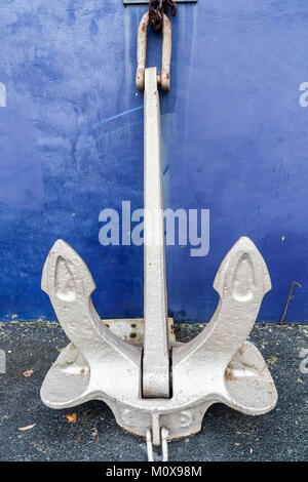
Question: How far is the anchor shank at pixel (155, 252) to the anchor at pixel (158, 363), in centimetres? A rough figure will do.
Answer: 41

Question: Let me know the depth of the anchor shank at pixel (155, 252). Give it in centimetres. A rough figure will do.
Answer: 170

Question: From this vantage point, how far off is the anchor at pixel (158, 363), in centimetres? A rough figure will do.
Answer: 167

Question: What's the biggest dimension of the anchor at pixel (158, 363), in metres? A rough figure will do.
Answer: 1.66

